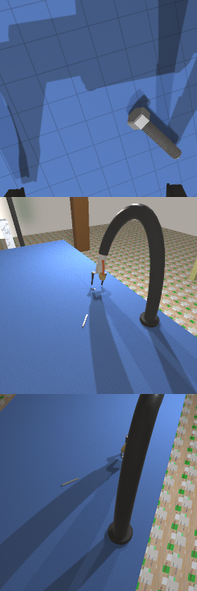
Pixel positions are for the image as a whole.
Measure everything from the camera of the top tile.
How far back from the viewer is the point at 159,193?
12.3 cm

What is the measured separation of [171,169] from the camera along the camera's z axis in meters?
0.120

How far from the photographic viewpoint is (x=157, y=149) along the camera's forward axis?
11.6cm

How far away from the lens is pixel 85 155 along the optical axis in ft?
0.363

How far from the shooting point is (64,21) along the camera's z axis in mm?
94

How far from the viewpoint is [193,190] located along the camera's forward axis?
4.99 inches

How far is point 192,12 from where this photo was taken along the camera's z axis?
0.327 feet

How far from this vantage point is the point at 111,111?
4.20 inches
